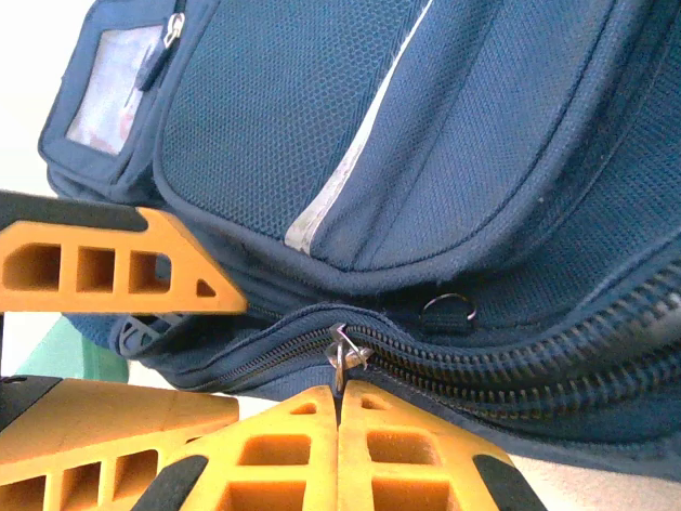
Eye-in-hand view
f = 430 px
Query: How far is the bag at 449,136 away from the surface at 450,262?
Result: 3.0cm
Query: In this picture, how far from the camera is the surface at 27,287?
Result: 9.0cm
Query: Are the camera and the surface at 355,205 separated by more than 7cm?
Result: Yes
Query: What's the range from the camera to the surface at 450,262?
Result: 9.4cm
